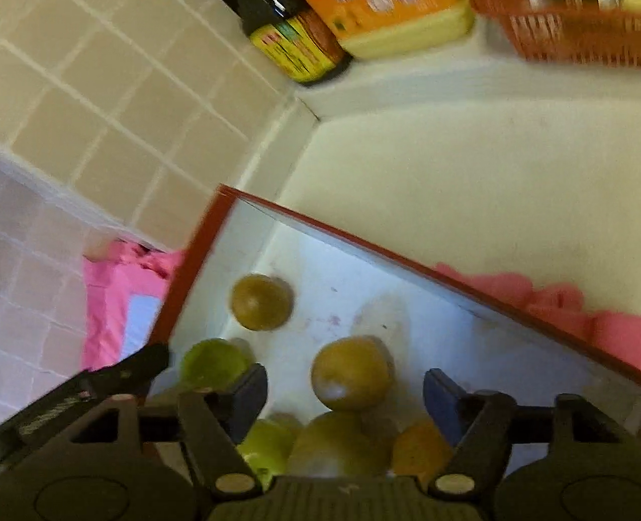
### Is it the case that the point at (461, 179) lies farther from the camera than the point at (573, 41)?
yes

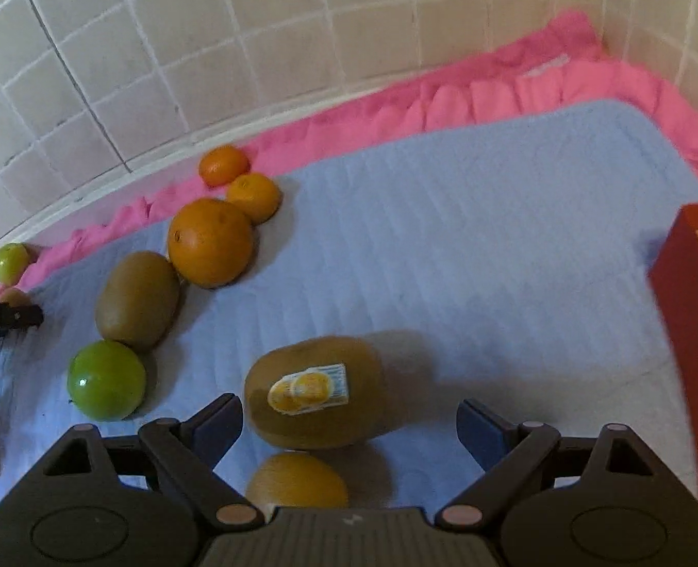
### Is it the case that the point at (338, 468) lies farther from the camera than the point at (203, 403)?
no

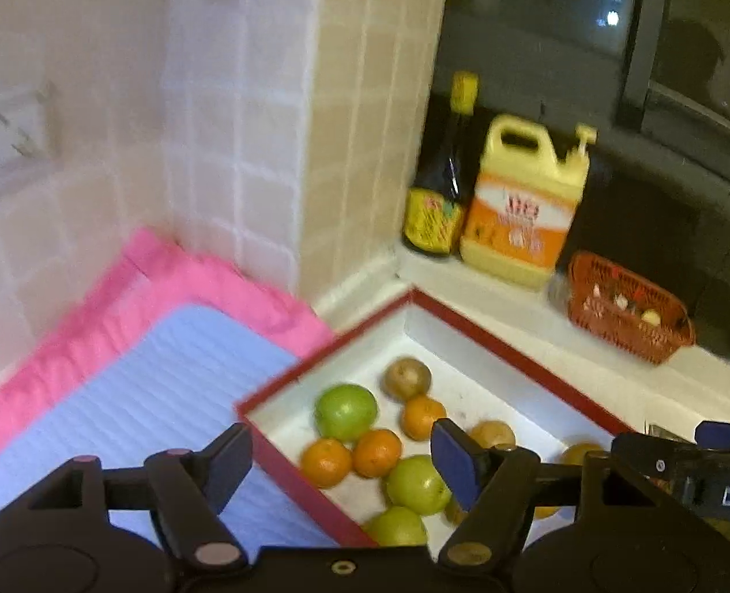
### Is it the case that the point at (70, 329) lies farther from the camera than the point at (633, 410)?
no

